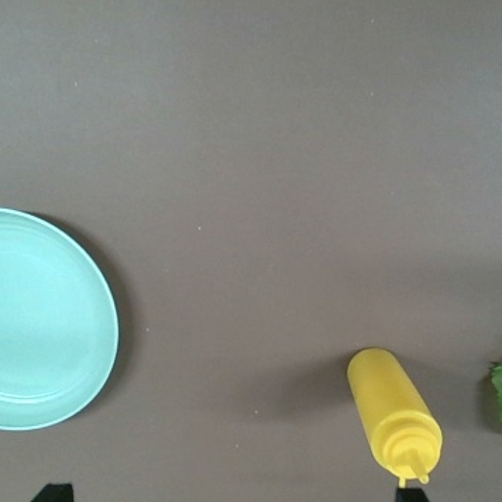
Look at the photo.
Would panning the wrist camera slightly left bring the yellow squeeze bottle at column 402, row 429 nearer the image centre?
no
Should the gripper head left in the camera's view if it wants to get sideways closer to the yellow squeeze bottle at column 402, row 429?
no
